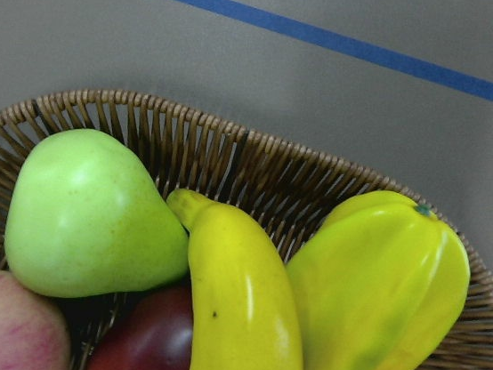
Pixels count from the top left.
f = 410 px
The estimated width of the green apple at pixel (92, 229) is 6.4cm.
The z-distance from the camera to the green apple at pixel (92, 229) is 15.8cm.
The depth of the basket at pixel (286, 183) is 20.4cm.
